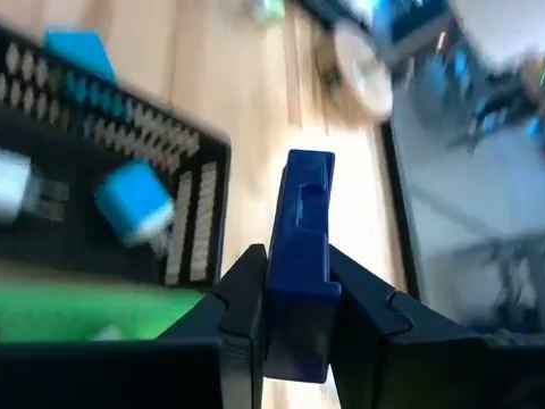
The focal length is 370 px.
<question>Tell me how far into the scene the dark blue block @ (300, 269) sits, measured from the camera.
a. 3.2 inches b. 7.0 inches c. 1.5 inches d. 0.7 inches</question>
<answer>a</answer>
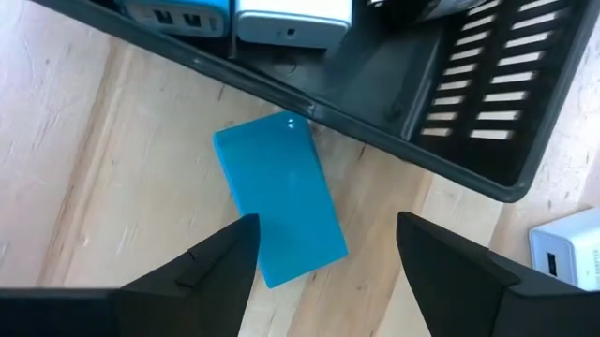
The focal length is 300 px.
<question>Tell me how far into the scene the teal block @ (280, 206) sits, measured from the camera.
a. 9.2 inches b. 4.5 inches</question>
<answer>b</answer>
